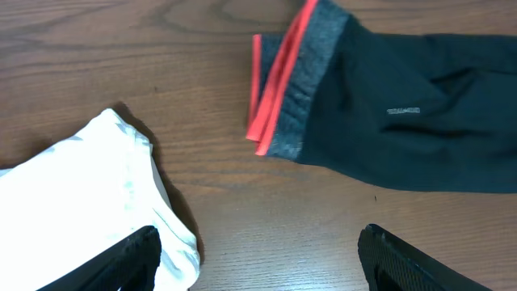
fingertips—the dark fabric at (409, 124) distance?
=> 30.2 centimeters from the fingertips.
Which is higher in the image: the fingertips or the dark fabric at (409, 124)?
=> The dark fabric at (409, 124) is higher in the image.
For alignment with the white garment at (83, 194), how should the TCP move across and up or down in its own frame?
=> Shift 19.2 centimeters left and 10.0 centimeters down.
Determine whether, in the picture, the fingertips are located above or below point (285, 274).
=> In the picture, the fingertips are above point (285, 274).
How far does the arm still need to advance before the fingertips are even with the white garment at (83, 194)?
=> Approximately 15.9 centimeters.
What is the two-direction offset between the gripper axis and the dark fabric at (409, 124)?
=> You'd move 18.7 centimeters right and 4.7 centimeters down.
